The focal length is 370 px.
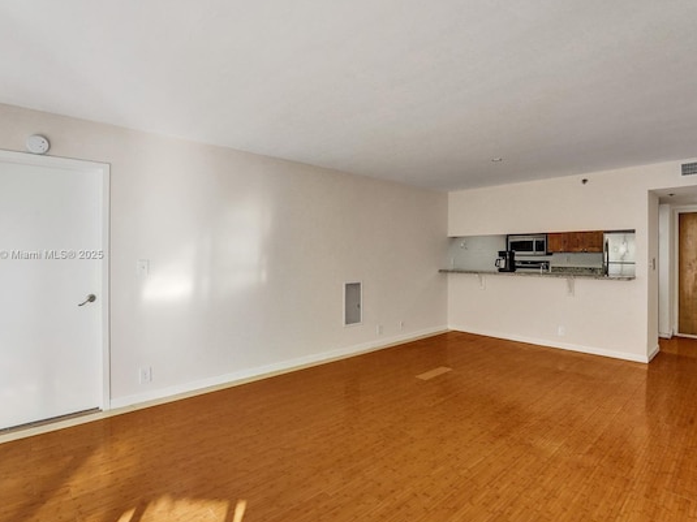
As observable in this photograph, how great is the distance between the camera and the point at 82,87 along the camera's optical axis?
2.64 meters

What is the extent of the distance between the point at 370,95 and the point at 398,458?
261cm

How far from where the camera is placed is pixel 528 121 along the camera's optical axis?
3.22 m

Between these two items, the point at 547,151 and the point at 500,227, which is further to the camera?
the point at 500,227

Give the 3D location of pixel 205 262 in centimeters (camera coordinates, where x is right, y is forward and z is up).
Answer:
(-152, 397, -1)

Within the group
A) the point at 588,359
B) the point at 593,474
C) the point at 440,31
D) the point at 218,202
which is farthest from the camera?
the point at 588,359

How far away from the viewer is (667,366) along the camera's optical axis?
470cm

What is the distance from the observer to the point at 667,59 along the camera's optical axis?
7.12 feet

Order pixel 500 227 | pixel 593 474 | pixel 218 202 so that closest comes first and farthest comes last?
pixel 593 474 → pixel 218 202 → pixel 500 227

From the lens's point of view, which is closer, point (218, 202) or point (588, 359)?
point (218, 202)

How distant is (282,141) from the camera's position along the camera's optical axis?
3857 millimetres

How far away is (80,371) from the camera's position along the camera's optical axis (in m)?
3.36

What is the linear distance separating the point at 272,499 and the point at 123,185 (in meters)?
2.97

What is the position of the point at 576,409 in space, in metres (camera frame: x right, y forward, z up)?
(2.11, 3.43, -1.37)

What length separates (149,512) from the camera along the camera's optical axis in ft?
6.84

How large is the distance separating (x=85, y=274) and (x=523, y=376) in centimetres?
468

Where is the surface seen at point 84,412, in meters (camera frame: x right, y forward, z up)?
(-2.34, 3.35, -1.34)

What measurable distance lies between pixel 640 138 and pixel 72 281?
5551 mm

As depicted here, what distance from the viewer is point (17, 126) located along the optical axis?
9.76 ft

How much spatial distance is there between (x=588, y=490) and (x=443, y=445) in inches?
35.9

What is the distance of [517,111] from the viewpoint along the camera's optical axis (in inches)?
118

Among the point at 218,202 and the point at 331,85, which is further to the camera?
the point at 218,202

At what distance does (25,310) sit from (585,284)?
21.4 feet
